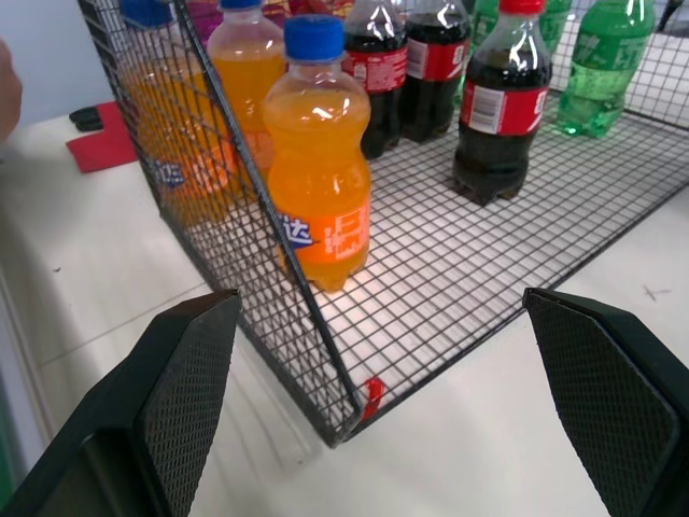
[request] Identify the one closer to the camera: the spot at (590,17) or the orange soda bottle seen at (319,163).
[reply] Pretty sure it's the orange soda bottle seen at (319,163).
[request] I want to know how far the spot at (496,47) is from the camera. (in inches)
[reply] The spot at (496,47) sits about 11.4in away.
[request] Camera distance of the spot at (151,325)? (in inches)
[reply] Approximately 3.0in.
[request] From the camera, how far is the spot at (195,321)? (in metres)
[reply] The camera is 0.078m from the spot at (195,321).
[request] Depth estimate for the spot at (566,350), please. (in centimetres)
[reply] It's 8.5cm away.
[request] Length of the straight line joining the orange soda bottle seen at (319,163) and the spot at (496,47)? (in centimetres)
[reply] About 16.4cm apart.
